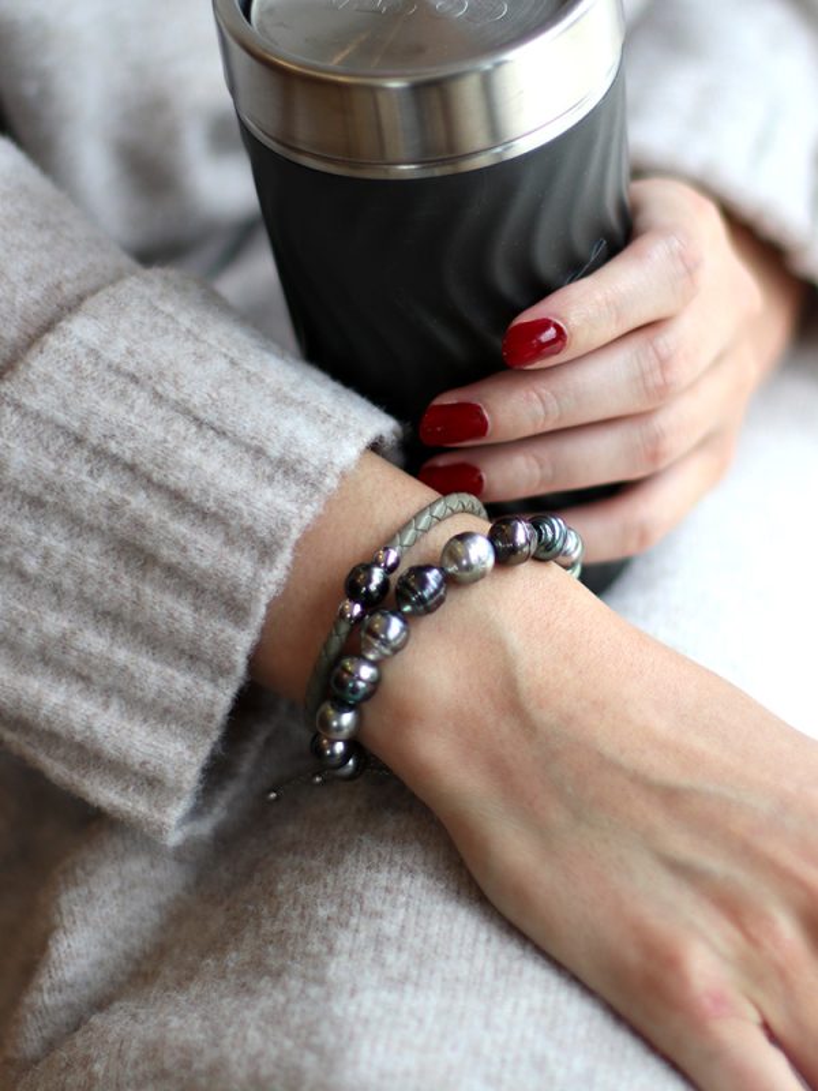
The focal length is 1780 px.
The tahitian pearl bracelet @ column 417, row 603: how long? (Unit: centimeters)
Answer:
6.3 cm
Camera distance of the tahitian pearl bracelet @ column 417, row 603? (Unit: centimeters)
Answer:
33.1 cm
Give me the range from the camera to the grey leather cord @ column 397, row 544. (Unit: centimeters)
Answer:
33.8 cm
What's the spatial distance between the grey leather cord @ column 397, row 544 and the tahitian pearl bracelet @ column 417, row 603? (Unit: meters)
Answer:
0.014 m
